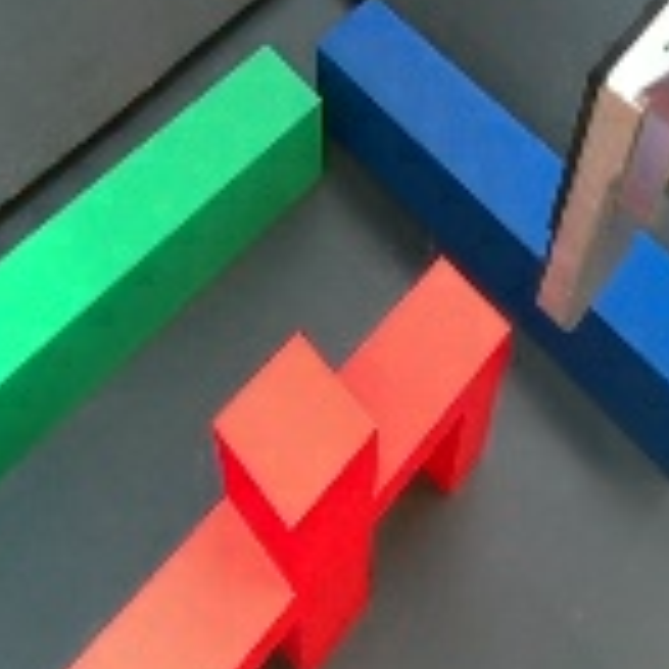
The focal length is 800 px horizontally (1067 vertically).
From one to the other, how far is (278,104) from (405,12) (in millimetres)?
94

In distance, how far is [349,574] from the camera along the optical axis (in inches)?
9.92

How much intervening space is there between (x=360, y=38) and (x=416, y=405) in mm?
159

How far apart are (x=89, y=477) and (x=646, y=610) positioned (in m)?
0.206

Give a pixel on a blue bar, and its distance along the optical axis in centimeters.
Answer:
[523, 217], 30.9 centimeters

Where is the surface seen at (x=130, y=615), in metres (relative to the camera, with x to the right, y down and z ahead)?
(-0.054, 0.056, 0.217)

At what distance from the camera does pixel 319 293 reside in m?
0.340

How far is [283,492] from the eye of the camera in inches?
7.70

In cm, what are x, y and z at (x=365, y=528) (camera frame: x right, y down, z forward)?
(0.9, 4.2, 23.8)

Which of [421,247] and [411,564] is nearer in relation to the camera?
[411,564]

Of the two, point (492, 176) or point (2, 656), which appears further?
point (492, 176)

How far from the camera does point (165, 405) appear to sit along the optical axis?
318mm

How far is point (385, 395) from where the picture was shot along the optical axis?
24.3 centimetres

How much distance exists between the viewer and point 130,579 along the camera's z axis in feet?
0.953

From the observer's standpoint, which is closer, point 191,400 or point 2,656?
point 2,656

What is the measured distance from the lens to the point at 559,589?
0.289 m

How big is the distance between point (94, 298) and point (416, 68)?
0.153 metres

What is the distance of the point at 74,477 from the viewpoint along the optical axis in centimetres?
30.7
